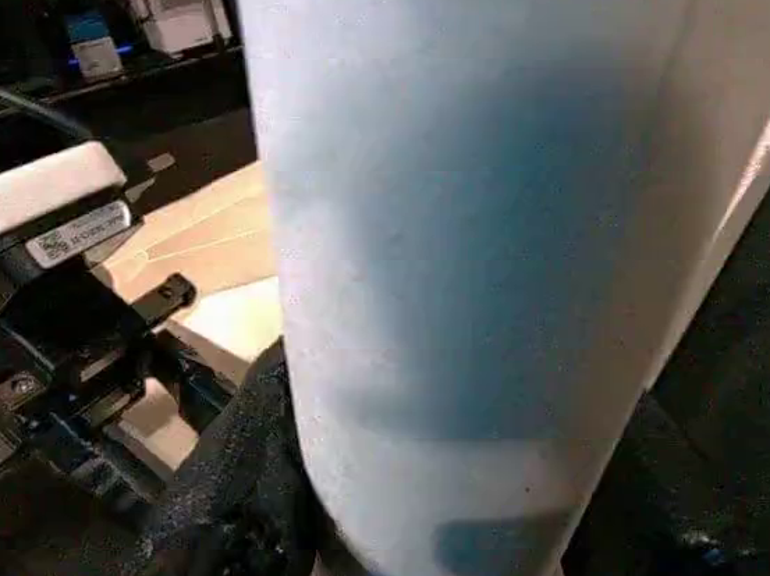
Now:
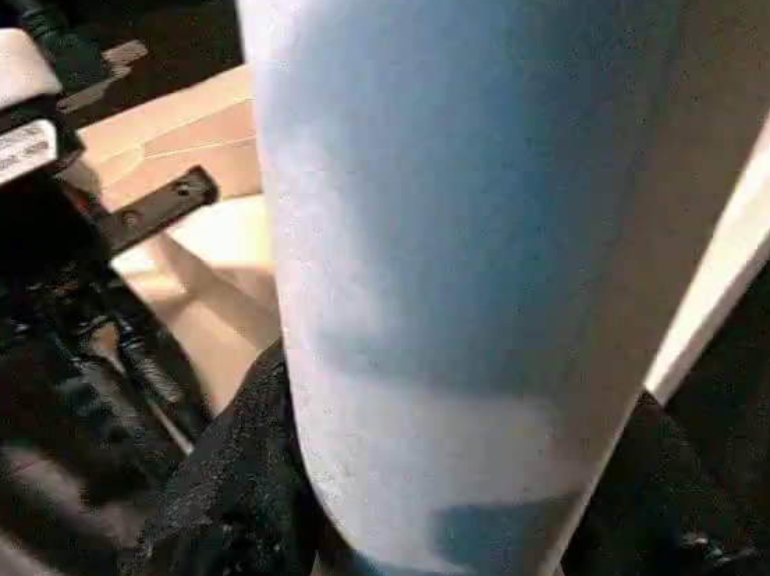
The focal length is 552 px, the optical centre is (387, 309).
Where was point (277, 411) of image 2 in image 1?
on the gripper
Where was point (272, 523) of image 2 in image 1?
on the gripper
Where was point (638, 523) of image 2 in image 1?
on the gripper
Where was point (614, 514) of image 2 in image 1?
on the gripper
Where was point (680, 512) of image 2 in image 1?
on the gripper
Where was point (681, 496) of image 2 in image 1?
on the gripper
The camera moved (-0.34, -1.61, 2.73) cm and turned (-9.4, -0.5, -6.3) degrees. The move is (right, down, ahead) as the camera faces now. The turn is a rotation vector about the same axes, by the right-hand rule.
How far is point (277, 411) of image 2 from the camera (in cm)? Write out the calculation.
In image 1: it moves with the camera, so can't triangulate
Estimated depth ≈ 7.9 cm
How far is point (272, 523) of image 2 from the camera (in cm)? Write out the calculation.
In image 1: it moves with the camera, so can't triangulate
Estimated depth ≈ 6.6 cm
